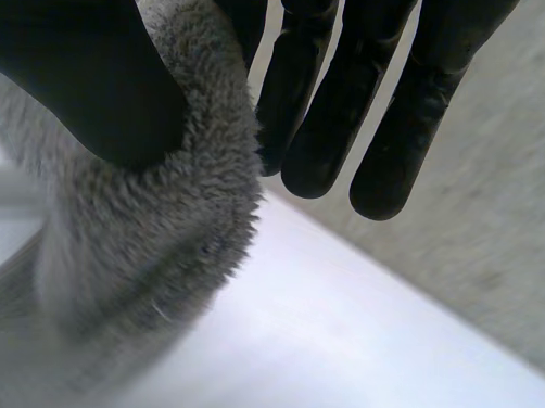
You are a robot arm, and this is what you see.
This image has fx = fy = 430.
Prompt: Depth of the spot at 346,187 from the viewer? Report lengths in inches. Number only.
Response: 28.0

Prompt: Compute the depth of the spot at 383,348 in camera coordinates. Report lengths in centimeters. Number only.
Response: 47.2

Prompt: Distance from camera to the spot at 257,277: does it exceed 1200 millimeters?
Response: no

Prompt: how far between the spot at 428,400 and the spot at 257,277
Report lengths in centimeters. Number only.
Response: 21.6

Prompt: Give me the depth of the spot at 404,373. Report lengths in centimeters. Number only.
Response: 45.0

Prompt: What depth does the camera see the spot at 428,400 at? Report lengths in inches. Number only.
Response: 17.0

